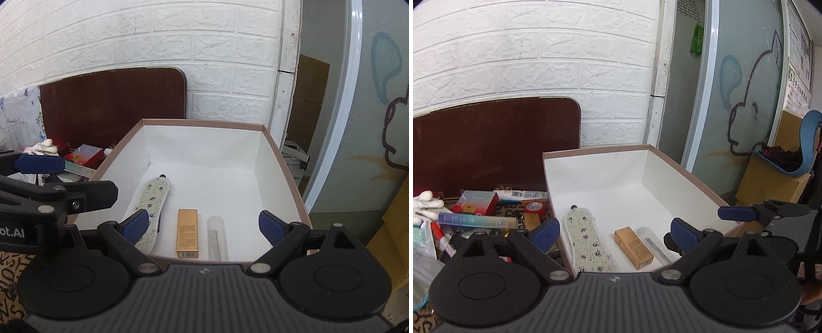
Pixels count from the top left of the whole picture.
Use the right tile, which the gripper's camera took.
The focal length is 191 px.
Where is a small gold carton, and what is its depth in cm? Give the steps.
Position in the image: (633, 245)
Endpoints: (624, 253), (641, 240)
Apparent size = √((641 − 624)² + (253 − 240)²) = 21 px
Physical size ≈ 3.7 cm
Depth = focal length × physical size / apparent size = 191 × 3.7 / 21 = 33.7 cm
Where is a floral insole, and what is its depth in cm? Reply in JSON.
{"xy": [589, 241], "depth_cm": 32.0}
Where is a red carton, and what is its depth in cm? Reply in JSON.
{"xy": [478, 202], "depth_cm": 32.0}
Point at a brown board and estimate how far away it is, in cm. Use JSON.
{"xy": [490, 143], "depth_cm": 35.1}
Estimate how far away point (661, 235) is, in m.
0.37
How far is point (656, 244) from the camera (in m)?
0.35
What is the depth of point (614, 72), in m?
0.43
